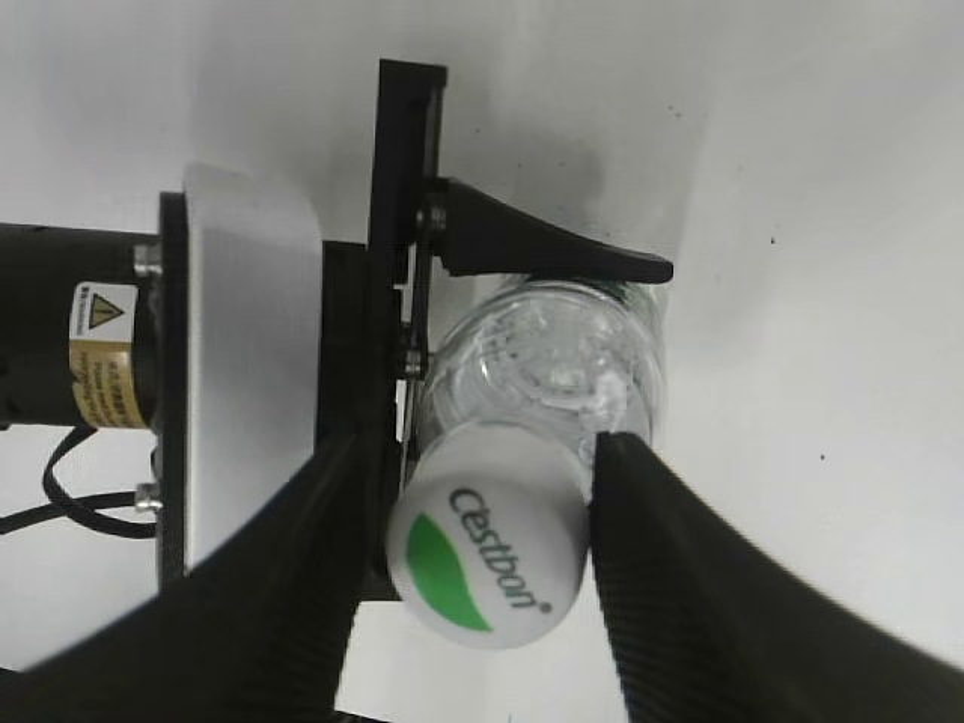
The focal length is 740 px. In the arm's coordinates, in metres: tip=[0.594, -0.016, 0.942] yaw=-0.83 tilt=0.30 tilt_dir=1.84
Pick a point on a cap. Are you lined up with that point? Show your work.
Cap: at (485, 562)
Spot straight below the gripper: (479, 487)
Offset right in the image ≈ 0.005 m
Offset up in the image ≈ -0.003 m
Image right, in the arm's axes = (cos(yaw), sin(yaw)) = (cos(-0.83), sin(-0.83)) = (0.675, -0.738)
Image up, in the arm's axes = (-sin(yaw), cos(yaw)) = (0.738, 0.675)
Move = offset right × image right + offset up × image up = 0.005 × (0.675, -0.738) + (-0.003) × (0.738, 0.675) = (0.001, -0.006) m
New position = tip + move = (0.594, -0.016) + (0.001, -0.006) = (0.595, -0.022) m
Length of the move = √(0.001² + (-0.006)²) = 0.006 m
Lined up (within 0.02 m)? 0.006 < 0.02, so yes
